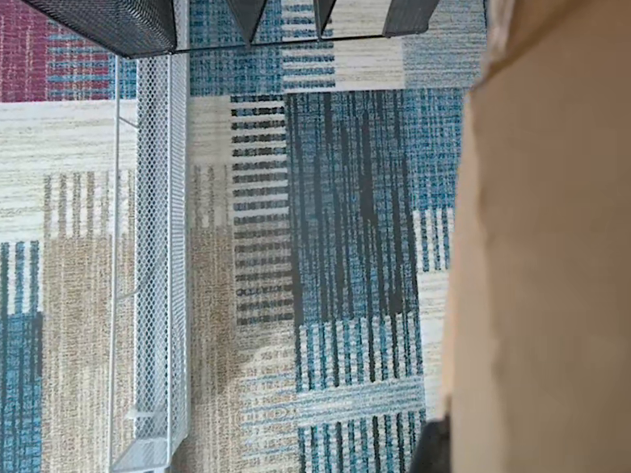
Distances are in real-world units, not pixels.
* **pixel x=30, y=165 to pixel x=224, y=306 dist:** 25.0 cm.
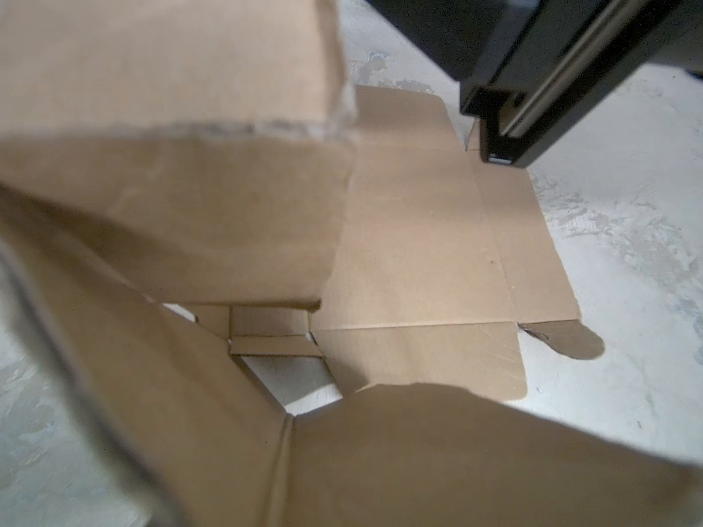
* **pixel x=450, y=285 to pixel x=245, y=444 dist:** 17.3 cm.
